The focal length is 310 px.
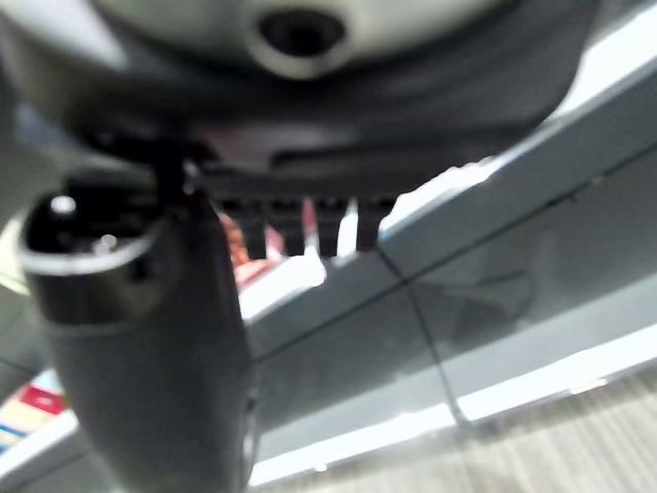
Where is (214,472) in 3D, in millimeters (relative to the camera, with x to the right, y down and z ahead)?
(-29, 54, 78)

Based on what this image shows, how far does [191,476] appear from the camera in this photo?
7.4 cm

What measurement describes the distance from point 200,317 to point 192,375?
1.2cm

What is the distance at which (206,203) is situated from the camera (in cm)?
6.5

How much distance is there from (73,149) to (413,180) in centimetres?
5.9

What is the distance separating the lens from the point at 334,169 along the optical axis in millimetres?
56

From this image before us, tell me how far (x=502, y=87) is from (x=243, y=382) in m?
0.083

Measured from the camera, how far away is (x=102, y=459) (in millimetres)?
66

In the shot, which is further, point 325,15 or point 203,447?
point 203,447

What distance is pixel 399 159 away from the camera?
0.179 ft

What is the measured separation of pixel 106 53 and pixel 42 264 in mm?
31

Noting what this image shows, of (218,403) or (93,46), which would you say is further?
(218,403)

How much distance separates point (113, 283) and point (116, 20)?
0.114 ft

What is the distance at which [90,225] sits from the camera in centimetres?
5.4

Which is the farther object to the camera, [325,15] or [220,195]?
[220,195]

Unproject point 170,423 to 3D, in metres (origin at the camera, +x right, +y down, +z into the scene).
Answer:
(-0.032, 0.035, 0.064)

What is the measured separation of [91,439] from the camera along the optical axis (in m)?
0.063

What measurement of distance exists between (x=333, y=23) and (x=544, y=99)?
0.035 meters

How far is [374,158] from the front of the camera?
0.177 ft

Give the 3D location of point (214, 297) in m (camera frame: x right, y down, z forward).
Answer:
(-0.024, 0.009, 0.066)

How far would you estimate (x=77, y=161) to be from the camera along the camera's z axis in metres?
0.051
